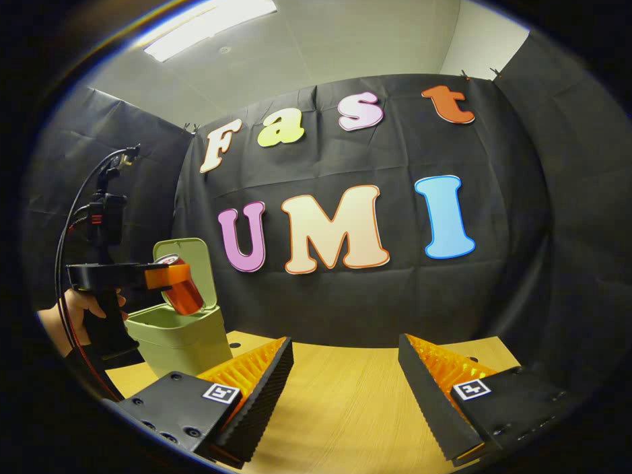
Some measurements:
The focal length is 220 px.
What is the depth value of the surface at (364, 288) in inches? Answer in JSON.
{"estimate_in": 27.4}
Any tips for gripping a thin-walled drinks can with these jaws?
Squeeze gently so it doesn't dent.
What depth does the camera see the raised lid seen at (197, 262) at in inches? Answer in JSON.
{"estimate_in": 19.6}
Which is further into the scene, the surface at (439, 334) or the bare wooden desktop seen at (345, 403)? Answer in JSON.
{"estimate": "surface at (439, 334)"}
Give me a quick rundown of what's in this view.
A wooden tabletop sits in front of black cloth with colourful letters reading "Fast UMI" on it. On the left, a hand-held gripper holds a red can over an open pale green bin. The jaws of the camera's own gripper are open at the bottom of the frame.
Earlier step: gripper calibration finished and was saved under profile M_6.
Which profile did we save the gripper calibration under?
It was saved under profile M_6.
